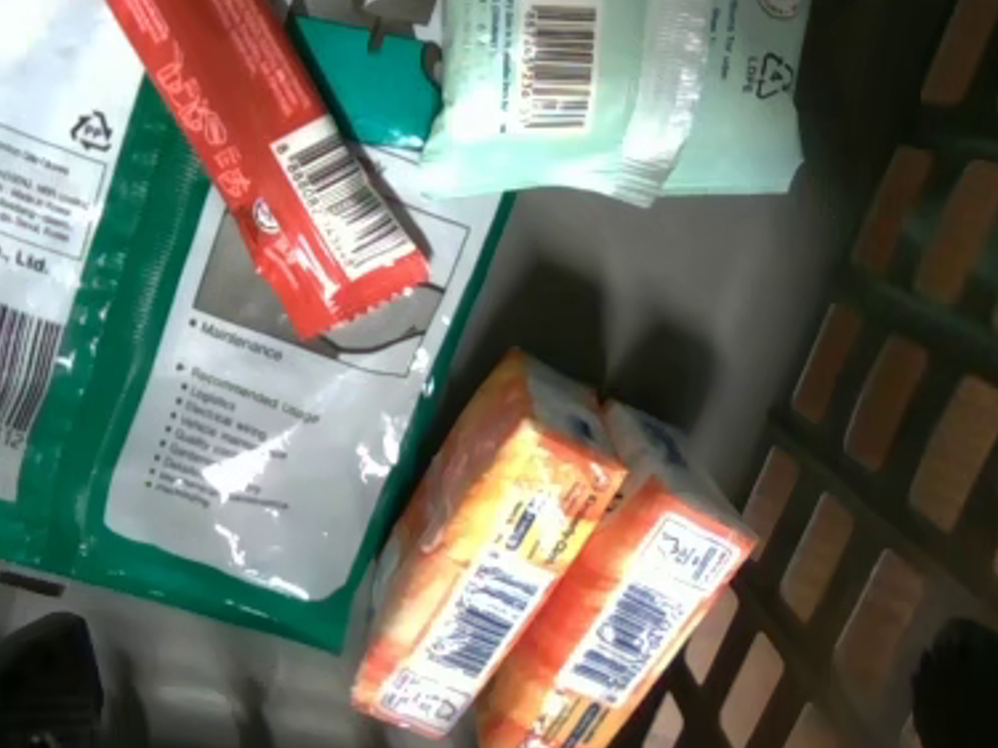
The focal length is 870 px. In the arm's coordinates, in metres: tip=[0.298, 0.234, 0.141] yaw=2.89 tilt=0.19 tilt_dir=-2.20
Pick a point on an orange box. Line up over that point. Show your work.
Orange box: at (669, 547)
Spot straight below the gripper: (464, 358)
Error right in the image ≈ 0.041 m
Error up in the image ≈ -0.028 m
Image right, in the arm's axes = (cos(yaw), sin(yaw)) = (cos(2.89), sin(2.89)) = (-0.969, 0.249)
Image up, in the arm's axes = (-sin(yaw), cos(yaw)) = (-0.249, -0.969)
Move = error right · image right + error up · image up = 0.041 · (-0.969, 0.249) + (-0.028) · (-0.249, -0.969) = (-0.033, 0.037) m
Goal = tip + move = (0.298, 0.234) + (-0.033, 0.037) = (0.265, 0.271) m
Distance to move = √((-0.033)² + 0.037²) = 0.050 m
Already lined up (within 0.02 m)? 0.050 ≥ 0.02, so no
